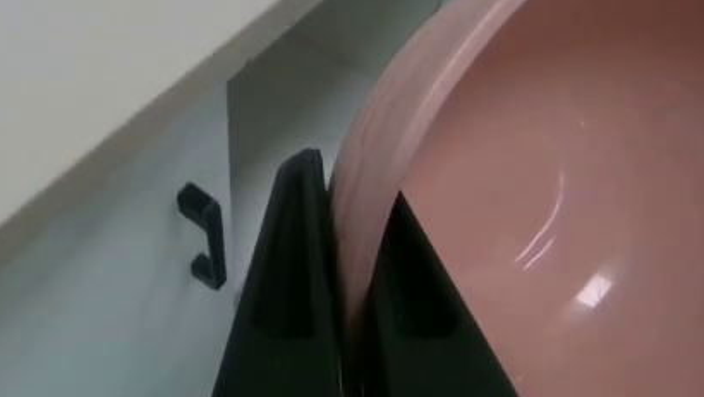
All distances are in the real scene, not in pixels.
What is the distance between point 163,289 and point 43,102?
0.16 meters

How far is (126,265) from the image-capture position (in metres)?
0.27

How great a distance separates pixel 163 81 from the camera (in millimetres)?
201

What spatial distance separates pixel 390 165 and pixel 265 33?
0.591 feet

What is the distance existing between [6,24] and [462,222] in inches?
7.67

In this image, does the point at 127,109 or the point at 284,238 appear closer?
the point at 284,238

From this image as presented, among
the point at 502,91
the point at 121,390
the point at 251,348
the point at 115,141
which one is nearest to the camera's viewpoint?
the point at 251,348

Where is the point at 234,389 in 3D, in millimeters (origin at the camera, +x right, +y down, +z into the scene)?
(-15, 24, 70)

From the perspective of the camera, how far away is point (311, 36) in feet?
2.35

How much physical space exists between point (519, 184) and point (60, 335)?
0.21 meters

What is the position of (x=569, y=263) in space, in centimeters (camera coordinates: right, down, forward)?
(6.0, 1.8, 16.3)

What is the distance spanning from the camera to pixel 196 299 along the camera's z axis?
38.2 centimetres

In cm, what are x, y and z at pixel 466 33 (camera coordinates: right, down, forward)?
(1.6, -2.4, 8.3)

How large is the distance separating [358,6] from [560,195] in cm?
54.3

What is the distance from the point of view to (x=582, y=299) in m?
0.16

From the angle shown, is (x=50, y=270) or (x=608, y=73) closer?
(x=608, y=73)

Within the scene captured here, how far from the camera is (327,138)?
2.215ft

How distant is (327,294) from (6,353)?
19.5 cm

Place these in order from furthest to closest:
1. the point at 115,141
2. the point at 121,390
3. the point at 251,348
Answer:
the point at 121,390 → the point at 115,141 → the point at 251,348

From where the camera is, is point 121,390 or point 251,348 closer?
point 251,348

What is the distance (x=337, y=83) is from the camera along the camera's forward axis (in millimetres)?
733

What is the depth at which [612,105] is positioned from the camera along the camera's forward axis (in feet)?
0.50

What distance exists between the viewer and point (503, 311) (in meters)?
0.16
